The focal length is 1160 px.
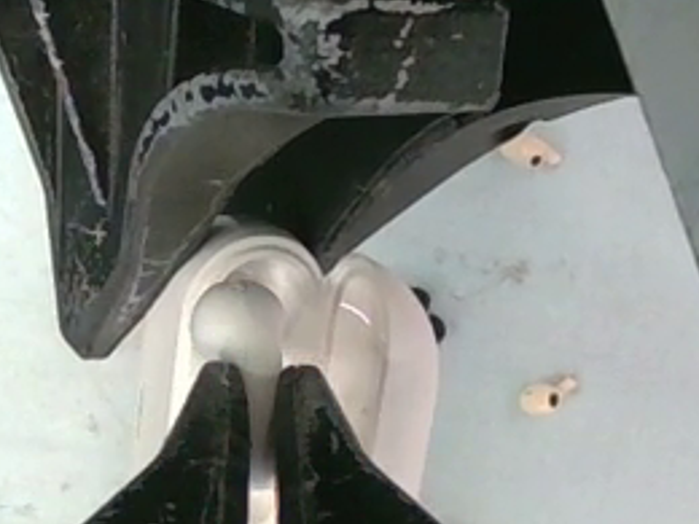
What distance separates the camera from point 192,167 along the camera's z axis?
0.139 metres

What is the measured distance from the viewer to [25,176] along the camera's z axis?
40.5cm

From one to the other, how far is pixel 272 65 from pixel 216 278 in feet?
0.239

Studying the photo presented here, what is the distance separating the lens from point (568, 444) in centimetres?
55.4

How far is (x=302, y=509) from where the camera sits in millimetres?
95

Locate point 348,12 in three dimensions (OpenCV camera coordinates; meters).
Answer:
(0.000, -0.021, 0.095)

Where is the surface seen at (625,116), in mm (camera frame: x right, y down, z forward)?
(121, -64, 521)

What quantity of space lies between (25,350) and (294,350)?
0.286m

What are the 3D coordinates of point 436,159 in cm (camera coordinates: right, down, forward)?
(1.2, -1.5, 16.5)

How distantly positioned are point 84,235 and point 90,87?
0.094 ft

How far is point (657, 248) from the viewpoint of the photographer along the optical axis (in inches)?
21.54

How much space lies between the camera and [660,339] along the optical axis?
563mm

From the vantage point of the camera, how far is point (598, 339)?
0.545 meters

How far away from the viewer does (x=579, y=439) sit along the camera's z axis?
1.828 ft

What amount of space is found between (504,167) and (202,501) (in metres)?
0.414

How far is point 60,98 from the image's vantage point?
0.167 meters
